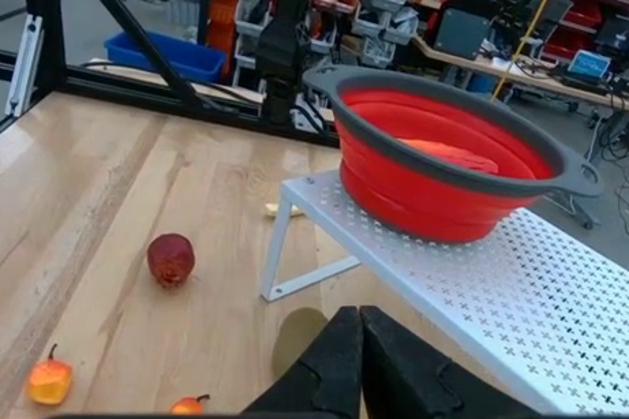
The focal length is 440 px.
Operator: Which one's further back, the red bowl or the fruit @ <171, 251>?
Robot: the fruit
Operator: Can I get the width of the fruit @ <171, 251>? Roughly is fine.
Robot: 4 cm
